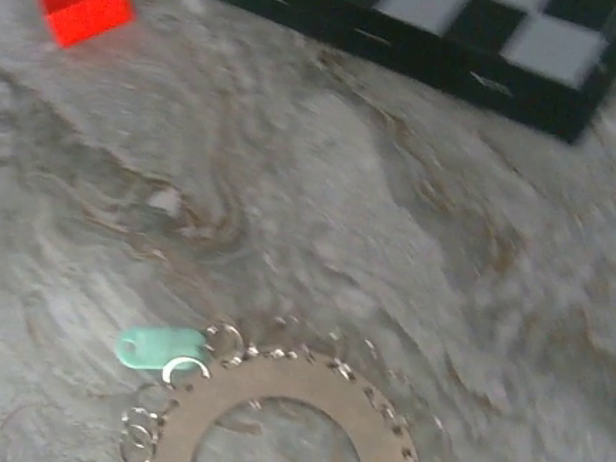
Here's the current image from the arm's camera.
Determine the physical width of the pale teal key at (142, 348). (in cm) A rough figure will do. About 2 cm
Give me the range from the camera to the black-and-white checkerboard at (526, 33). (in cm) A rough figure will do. About 31 cm
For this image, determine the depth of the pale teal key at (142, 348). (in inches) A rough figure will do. About 12 in
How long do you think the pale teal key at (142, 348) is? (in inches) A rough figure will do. About 2 in
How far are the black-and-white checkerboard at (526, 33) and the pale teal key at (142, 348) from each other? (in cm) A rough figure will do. About 28 cm
